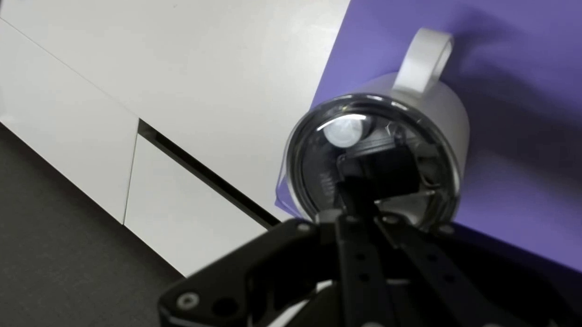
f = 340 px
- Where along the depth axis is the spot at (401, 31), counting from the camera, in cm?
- approx. 22.8 cm
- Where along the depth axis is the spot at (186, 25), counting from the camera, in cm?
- approx. 31.2 cm
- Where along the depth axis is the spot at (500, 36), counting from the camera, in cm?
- approx. 20.4 cm
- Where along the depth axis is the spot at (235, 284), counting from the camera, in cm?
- approx. 9.1 cm
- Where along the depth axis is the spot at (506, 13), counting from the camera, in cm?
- approx. 19.9 cm
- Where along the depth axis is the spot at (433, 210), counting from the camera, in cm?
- approx. 16.0 cm
